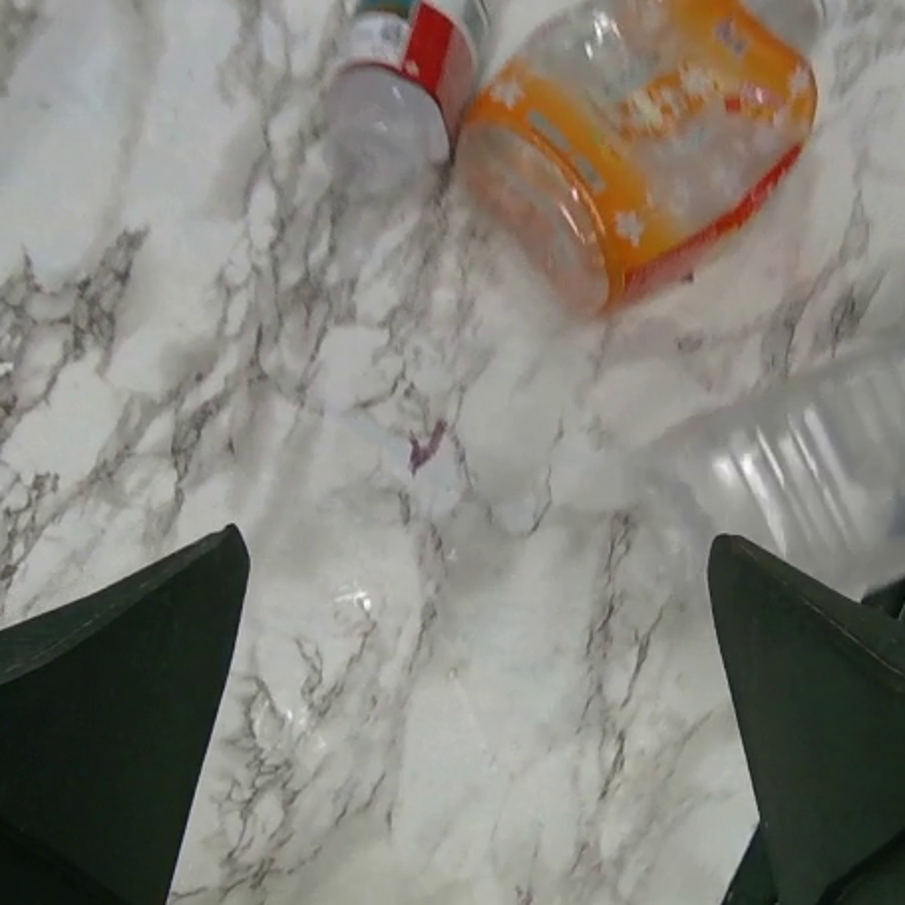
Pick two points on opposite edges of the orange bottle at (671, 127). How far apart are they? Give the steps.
Physical span ≈ 12.1 cm
Opposite edges: (565, 12), (751, 213)
Span in the image = √((751 − 565)² + (213 − 12)²) = 274 px
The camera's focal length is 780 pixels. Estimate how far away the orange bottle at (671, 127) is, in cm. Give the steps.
Distance from the camera = focal length × physical span ÷ span in the image = 780 × 12.1 ÷ 274 = 34.4 cm
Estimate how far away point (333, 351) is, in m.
0.363
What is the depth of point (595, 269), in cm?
31.2
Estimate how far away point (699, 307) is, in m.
0.370
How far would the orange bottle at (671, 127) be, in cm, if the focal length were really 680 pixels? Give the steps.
Distance from the camera = focal length × physical span ÷ span in the image = 680 × 12.1 ÷ 274 = 30.0 cm
